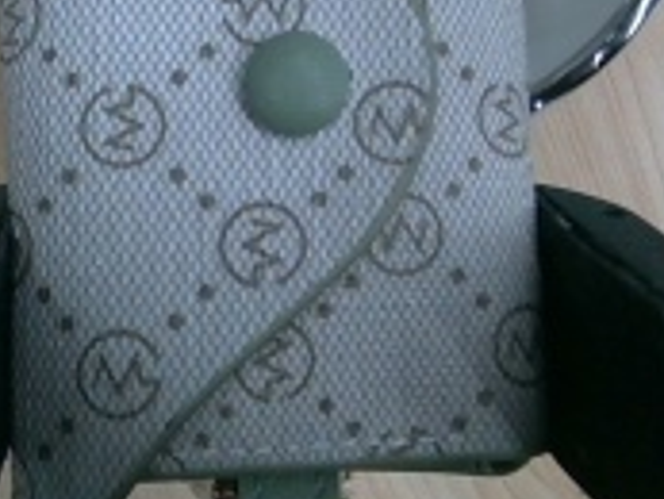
depth check: the spot at x=500, y=497 vs the spot at x=477, y=435, which is farther
spot at x=500, y=497
What's the camera's distance to the spot at x=113, y=431 (inches)? Leave out the unit.
3.2
Distance from camera to the spot at x=193, y=397: does it exceed 2 inches?
Yes.
Find the distance between the spot at x=489, y=251 and the spot at x=147, y=21. Report lengths in inches. Leave out the unit.
1.7
What is the distance between the camera and the spot at x=147, y=21 (inches)? Leave out the unit.
3.2
Along the viewing direction, how far away is the spot at x=489, y=251 (inches)? Leave out the unit.
3.5
Please tell me the depth of the spot at x=339, y=147 as seen from the camera. Report lengths in inches. Leave out the unit.
3.3
